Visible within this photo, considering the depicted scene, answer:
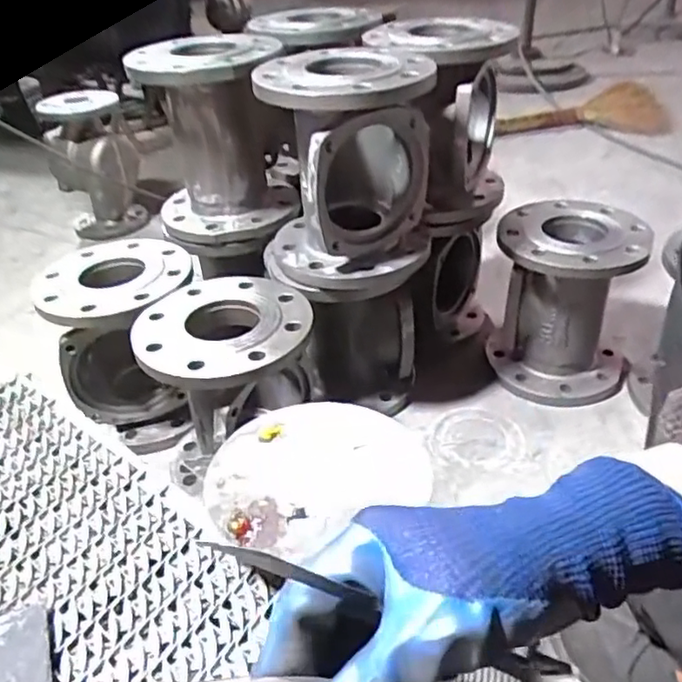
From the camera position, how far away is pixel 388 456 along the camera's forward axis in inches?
19.85

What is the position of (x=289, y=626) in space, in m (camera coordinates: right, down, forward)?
(-0.020, 0.112, 0.251)

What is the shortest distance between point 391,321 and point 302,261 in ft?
0.52

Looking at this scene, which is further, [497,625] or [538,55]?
[538,55]

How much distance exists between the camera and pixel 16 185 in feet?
4.96

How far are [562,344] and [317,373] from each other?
34.1 cm

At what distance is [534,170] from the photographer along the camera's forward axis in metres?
1.63

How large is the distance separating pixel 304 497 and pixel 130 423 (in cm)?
46.3

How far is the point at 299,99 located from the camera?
24.22 inches

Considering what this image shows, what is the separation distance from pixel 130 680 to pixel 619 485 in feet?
1.08

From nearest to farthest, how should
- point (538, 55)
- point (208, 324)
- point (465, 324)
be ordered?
point (208, 324) < point (465, 324) < point (538, 55)

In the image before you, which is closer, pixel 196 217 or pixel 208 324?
pixel 208 324

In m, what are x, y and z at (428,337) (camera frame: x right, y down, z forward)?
(0.133, -0.006, 0.974)

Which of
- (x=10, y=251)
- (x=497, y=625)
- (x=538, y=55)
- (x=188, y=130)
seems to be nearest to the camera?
(x=497, y=625)

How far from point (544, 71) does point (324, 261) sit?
1883mm

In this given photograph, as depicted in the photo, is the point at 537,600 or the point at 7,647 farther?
the point at 7,647

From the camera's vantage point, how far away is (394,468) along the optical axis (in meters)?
0.49

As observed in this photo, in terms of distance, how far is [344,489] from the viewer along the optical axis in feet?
1.54

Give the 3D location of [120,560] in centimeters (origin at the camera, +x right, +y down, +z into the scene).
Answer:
(-16.6, 16.6, 48.2)

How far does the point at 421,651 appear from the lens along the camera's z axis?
0.22 m

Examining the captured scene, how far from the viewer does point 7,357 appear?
0.96 meters

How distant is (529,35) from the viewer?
243.8 centimetres

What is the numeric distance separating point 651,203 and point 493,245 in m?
0.50
